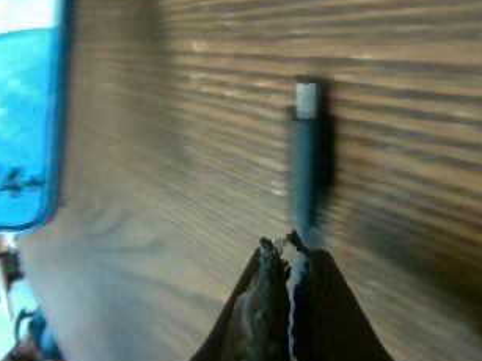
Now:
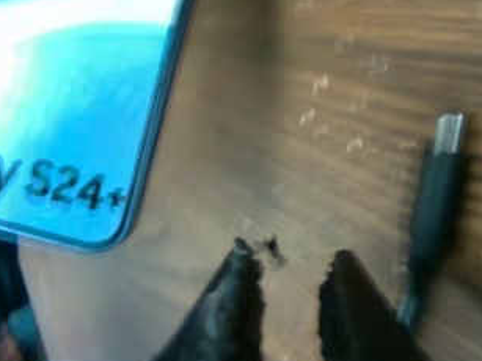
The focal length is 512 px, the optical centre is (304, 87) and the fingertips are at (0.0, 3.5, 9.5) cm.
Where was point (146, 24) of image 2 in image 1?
[35, 27]
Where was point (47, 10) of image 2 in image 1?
out of view
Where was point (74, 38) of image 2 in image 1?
out of view
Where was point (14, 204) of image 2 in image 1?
out of view
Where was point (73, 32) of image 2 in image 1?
out of view
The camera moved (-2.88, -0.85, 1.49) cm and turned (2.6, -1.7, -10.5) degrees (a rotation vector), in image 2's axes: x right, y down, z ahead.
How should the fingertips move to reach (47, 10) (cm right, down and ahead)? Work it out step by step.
In image 1: out of view, so can't triangulate
Estimated depth ≈ 12.5 cm
Right of the camera = (x - centre x) · depth / focal length = (47 - 304) · 12.5 / 512 = -6.3 cm
Down from the camera = (y - centre y) · depth / focal length = (10 - 87) · 12.5 / 512 = -1.9 cm
From the fingertips = (right, down, depth) - fingertips = (-6.3, -1.9, 12.5) - (0.0, 3.5, 9.5) = (-6.3, -5.4, 3.0) cm
Between the fingers? no
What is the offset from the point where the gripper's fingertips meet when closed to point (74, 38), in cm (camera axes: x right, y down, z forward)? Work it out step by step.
In image 1: out of view, so can't triangulate
Estimated depth ≈ 12.5 cm
Right of the camera = (x - centre x) · depth / focal length = (74 - 304) · 12.5 / 512 = -5.6 cm
Down from the camera = (y - centre y) · depth / focal length = (38 - 87) · 12.5 / 512 = -1.2 cm
From the fingertips = (right, down, depth) - fingertips = (-5.6, -1.2, 12.5) - (0.0, 3.5, 9.5) = (-5.6, -4.7, 3.0) cm
Between the fingers? no
